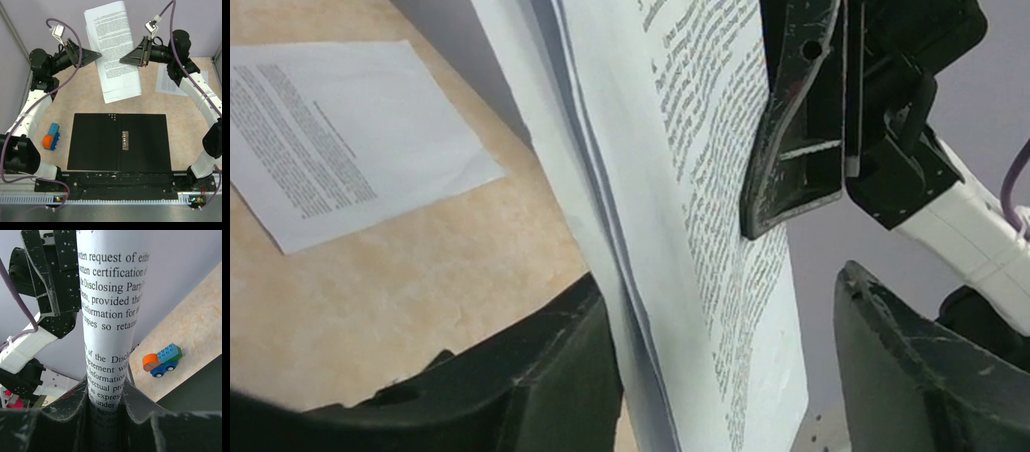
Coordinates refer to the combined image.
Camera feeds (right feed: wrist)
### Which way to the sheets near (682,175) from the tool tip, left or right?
left

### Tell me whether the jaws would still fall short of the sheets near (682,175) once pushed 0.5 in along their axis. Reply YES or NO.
YES

